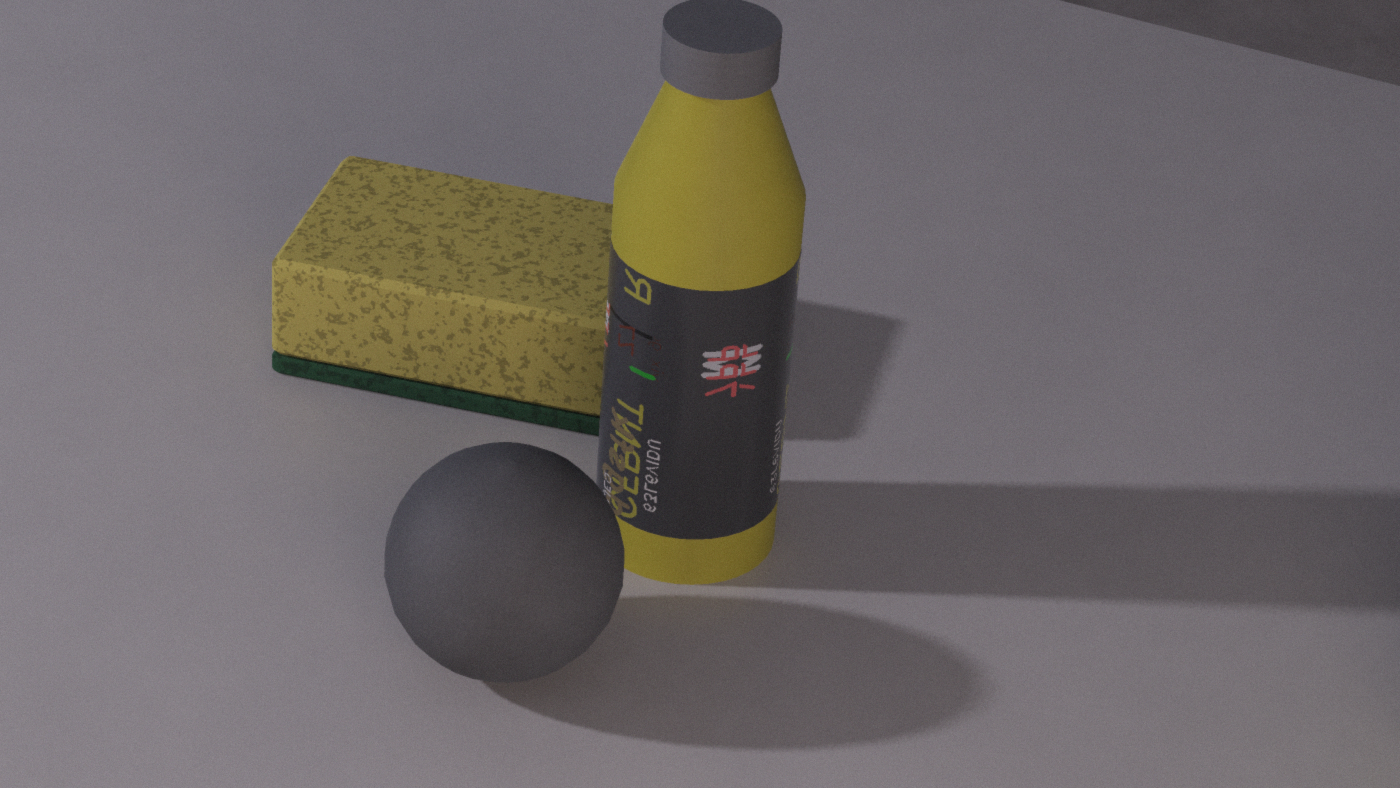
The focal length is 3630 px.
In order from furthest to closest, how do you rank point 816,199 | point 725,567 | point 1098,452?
point 816,199, point 1098,452, point 725,567

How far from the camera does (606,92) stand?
1196mm

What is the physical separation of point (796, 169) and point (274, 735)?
0.195 meters

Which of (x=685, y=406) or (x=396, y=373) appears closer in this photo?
(x=685, y=406)

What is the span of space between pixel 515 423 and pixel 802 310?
10.8 cm

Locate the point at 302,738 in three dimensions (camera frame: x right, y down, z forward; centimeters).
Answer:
(-9.9, 8.6, 90.8)

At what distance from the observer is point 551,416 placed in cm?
102.7

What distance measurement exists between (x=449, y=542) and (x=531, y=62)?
347mm

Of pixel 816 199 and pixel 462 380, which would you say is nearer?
pixel 462 380

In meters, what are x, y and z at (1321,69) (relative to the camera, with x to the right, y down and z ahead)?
(0.213, -0.111, 1.242)

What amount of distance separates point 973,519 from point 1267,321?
0.487 ft

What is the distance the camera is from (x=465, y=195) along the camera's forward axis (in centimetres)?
106.0

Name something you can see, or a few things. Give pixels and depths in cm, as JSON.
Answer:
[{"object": "ball", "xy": [504, 562], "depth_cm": 89.3}]

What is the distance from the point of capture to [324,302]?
1.026m

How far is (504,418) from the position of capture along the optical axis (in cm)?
103.2

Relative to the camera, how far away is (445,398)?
1033mm

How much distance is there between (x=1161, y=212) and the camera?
1154 millimetres

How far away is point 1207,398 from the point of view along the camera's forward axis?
106.5 cm
